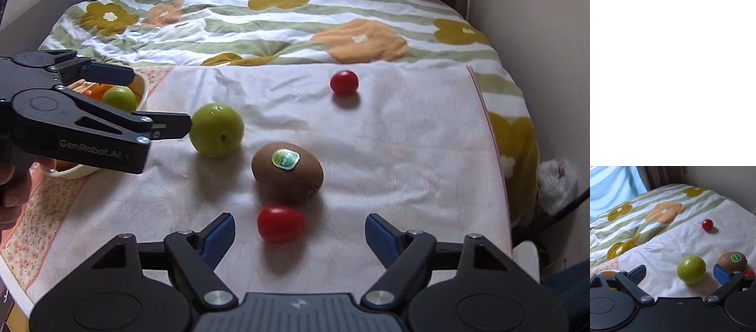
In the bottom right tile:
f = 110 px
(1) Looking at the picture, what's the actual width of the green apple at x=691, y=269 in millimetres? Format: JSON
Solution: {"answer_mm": 52}
